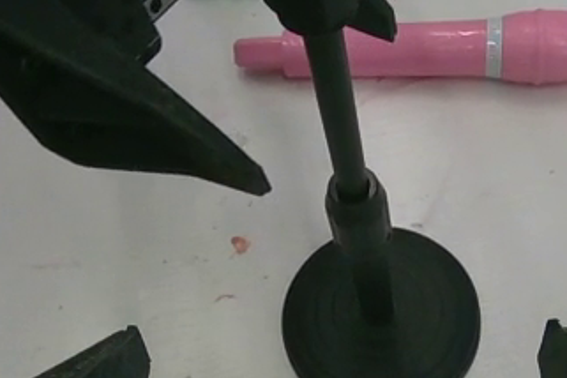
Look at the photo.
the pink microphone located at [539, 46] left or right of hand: right
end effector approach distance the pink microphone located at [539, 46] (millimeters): 283
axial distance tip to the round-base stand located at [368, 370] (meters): 0.111
